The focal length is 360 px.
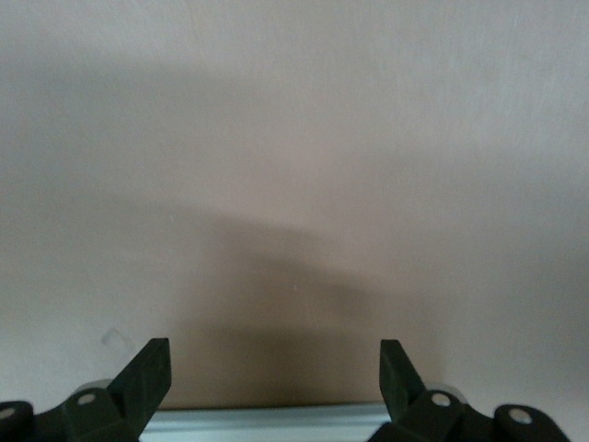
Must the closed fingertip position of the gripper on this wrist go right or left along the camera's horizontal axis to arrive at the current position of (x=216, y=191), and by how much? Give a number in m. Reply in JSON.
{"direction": "left", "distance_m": 0.042}

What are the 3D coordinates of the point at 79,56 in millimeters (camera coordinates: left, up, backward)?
(125, 97, -203)

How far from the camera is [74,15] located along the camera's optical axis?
19.5cm

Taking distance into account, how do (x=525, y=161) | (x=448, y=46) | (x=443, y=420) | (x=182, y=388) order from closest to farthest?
1. (x=443, y=420)
2. (x=448, y=46)
3. (x=525, y=161)
4. (x=182, y=388)

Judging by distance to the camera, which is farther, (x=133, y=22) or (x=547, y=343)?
(x=547, y=343)

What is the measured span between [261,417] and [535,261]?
0.24 m

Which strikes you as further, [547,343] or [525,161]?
[547,343]

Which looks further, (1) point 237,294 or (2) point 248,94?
(1) point 237,294

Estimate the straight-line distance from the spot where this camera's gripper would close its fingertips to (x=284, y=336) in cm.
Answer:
11.1

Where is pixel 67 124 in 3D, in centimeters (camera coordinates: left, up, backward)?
(14.2, 6.2, -21.8)

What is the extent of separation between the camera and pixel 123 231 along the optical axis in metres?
0.24

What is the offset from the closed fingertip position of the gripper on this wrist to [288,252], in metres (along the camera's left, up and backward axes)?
(-0.004, 0.043, -0.081)

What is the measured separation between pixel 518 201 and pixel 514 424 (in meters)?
0.17

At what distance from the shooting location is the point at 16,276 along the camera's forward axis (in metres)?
0.26

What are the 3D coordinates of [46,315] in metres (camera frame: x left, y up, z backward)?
(0.196, -0.070, -0.276)

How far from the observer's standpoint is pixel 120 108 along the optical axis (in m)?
0.21

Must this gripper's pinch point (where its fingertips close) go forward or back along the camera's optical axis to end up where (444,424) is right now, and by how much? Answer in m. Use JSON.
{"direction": "back", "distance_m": 0.068}

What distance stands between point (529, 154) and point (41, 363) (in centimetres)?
39.5

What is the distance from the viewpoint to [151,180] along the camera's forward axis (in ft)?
0.75

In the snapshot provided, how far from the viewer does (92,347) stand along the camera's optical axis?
286 mm

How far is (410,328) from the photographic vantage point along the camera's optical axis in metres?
0.27

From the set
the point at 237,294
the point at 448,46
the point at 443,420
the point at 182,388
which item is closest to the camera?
the point at 443,420

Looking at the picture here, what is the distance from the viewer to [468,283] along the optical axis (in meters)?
0.25

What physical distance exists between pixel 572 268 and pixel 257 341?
22.9 centimetres

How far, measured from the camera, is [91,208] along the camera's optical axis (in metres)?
0.24

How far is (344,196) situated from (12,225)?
0.23m

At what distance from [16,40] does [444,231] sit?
0.921 ft
